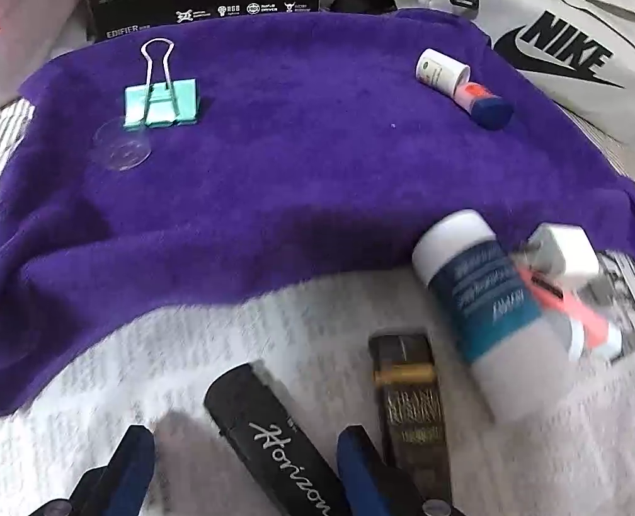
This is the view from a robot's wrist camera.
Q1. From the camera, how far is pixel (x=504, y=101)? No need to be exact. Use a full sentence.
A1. Judging by eye, pixel (x=504, y=101) is 237 mm from the camera.

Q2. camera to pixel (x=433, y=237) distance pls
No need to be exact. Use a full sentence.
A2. The z-distance from the camera to pixel (x=433, y=237) is 137 mm.

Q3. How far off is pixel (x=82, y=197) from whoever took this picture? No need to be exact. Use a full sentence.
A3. Along the camera's viewing axis, pixel (x=82, y=197) is 157 mm out.

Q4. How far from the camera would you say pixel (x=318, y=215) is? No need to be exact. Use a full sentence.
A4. Pixel (x=318, y=215) appears at a camera distance of 128 mm.

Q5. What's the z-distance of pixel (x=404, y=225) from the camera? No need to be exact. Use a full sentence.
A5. From the lens, pixel (x=404, y=225) is about 140 mm away.

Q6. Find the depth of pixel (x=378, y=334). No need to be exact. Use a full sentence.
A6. From where the picture was taken, pixel (x=378, y=334) is about 138 mm away.

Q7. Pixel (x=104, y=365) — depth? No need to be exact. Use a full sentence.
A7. From the lens, pixel (x=104, y=365) is about 124 mm away.

